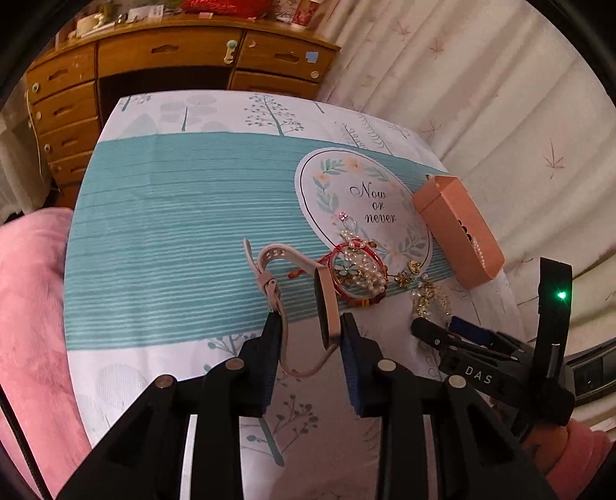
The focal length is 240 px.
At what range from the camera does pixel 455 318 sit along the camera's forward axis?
0.233m

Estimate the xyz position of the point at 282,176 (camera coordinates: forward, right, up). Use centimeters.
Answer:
(24.2, -2.6, 9.0)

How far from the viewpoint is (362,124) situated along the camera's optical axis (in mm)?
390

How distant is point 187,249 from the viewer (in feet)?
0.556

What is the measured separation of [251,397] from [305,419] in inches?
4.35

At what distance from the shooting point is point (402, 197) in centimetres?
31.5

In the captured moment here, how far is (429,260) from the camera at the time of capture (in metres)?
0.277

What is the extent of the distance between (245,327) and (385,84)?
2.225ft

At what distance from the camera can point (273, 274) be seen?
0.189 m

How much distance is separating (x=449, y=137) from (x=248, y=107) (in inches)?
18.32

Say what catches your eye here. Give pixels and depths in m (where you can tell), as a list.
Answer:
- smooth pink watch (327, 308): 0.111 m
- tangled bracelets (360, 275)

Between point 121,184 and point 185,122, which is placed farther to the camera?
point 185,122

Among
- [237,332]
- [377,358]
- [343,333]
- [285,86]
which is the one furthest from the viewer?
[285,86]

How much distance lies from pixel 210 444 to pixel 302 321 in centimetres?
14.0

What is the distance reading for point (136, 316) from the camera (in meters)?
0.132

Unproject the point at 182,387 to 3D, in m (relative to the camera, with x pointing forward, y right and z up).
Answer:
(0.065, -0.043, -0.044)

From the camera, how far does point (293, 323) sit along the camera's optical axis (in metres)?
0.177

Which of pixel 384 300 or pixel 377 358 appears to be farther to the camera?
pixel 384 300
